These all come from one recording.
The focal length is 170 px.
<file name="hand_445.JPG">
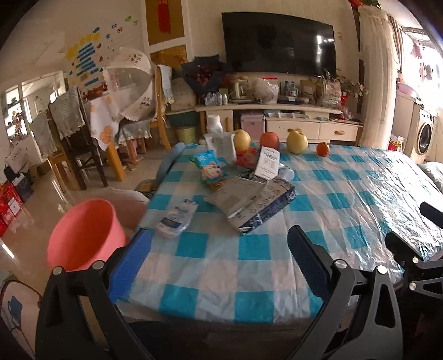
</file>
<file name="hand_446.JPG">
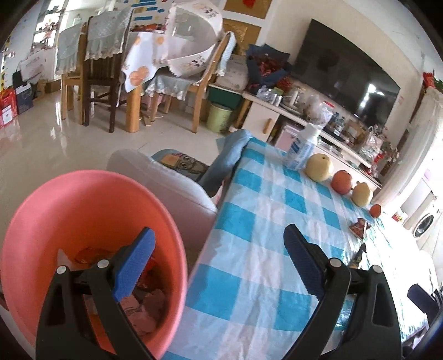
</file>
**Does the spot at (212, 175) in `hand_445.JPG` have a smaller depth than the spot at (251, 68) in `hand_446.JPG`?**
yes

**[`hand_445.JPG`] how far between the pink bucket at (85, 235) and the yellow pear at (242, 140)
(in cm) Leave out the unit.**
55.7

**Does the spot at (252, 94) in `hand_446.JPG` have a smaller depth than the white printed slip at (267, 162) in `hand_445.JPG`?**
no

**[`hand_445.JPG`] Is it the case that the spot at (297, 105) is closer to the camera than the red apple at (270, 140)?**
no

